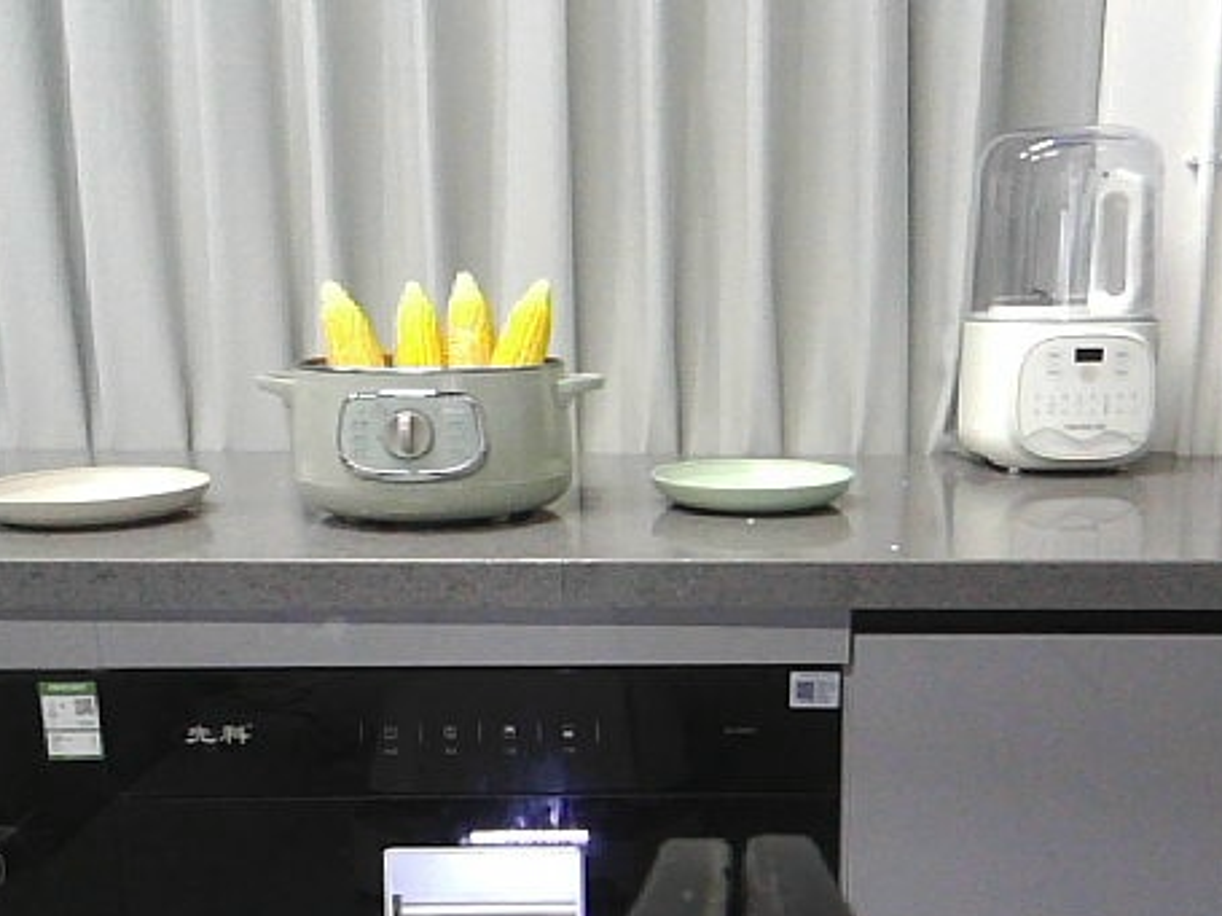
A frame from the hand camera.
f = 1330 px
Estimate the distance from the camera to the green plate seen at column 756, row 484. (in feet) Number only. 4.1
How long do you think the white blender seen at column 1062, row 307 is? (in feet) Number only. 1.2
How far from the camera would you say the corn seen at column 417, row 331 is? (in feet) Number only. 4.1
